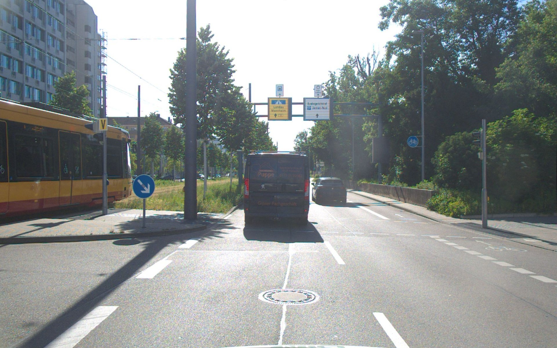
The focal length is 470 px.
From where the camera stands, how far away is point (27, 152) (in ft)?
47.3

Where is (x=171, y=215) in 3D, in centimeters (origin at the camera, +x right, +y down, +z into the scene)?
(-394, 151, 1653)

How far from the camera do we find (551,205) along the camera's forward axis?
1840 cm

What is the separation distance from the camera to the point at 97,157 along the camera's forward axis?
15.9 m

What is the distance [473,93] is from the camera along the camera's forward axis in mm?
26691

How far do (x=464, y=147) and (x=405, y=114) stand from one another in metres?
8.54

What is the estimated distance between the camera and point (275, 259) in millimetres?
8673

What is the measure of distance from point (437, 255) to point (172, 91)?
15667 millimetres

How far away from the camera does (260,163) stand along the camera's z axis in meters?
13.9

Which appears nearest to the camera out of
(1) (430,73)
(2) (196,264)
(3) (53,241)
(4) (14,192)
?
(2) (196,264)

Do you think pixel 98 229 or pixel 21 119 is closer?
pixel 98 229

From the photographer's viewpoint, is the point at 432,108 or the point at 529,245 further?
the point at 432,108

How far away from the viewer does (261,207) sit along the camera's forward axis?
13.8 metres

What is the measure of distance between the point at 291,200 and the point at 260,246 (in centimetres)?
373

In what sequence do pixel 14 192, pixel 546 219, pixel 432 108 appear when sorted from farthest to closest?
pixel 432 108
pixel 546 219
pixel 14 192

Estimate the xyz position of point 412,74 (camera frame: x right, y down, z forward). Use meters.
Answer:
(9.61, -6.80, 34.76)

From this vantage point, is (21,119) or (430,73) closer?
(21,119)

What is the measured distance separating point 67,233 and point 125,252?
2375mm

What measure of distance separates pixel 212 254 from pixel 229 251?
16.1 inches

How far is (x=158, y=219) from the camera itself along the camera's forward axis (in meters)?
15.2

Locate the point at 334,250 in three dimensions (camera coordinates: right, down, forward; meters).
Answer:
(1.09, 1.59, 9.86)

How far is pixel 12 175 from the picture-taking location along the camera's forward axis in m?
13.1

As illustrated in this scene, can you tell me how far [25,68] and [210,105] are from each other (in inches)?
2127
